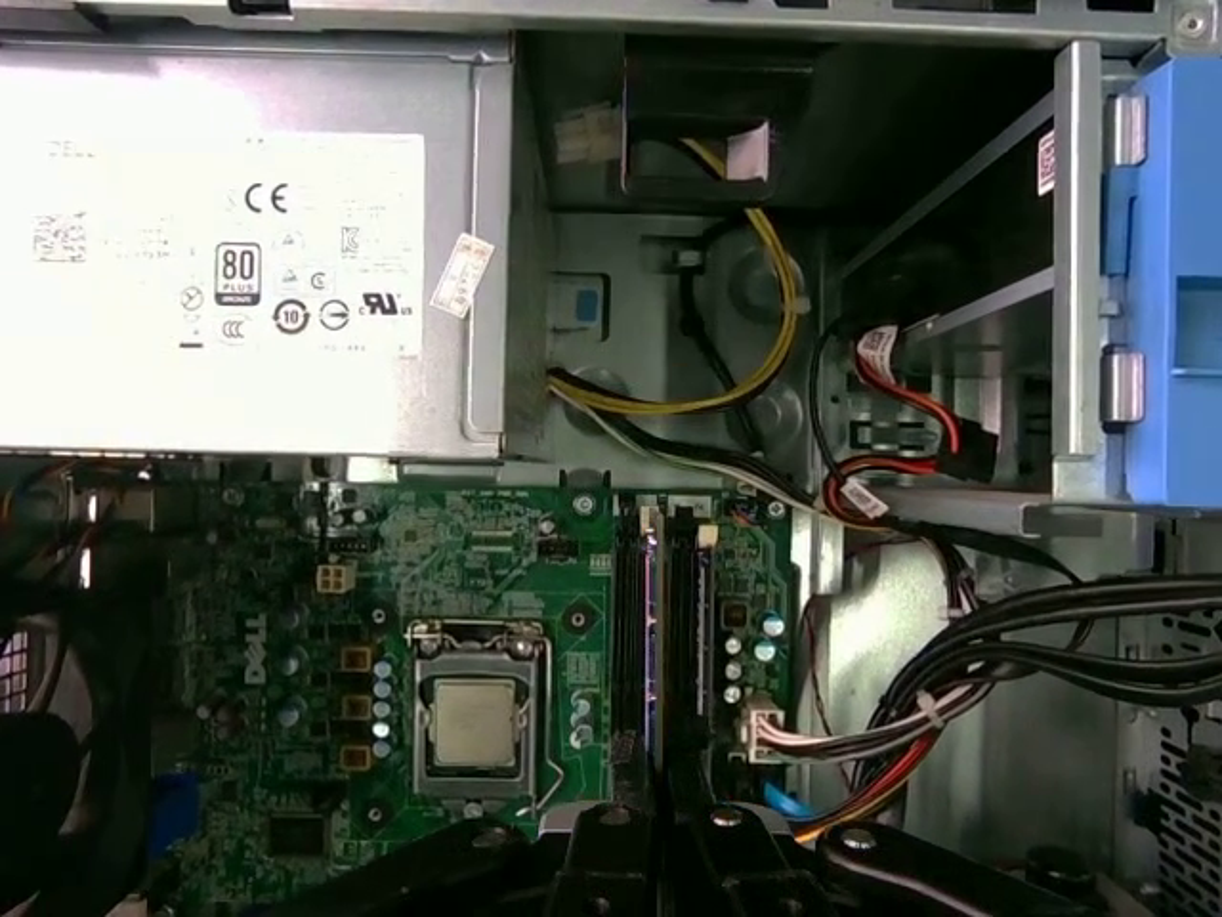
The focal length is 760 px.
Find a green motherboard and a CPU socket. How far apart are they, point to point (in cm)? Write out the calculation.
Green motherboard: pixel (388, 650), depth: about 28.3 cm
CPU socket: pixel (482, 669), depth: about 27.9 cm
Difference across the image: about 3.6 cm
Depth difference = 28.3 - 27.9 = 0.4 cm
Straight-line distance = sqrt(difference across the image^2 + depth difference^2) = sqrt(3.6^2 + 0.4^2) = 3.6 cm
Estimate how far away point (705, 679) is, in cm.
27.2
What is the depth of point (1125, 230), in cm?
14.1
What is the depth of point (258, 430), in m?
0.143
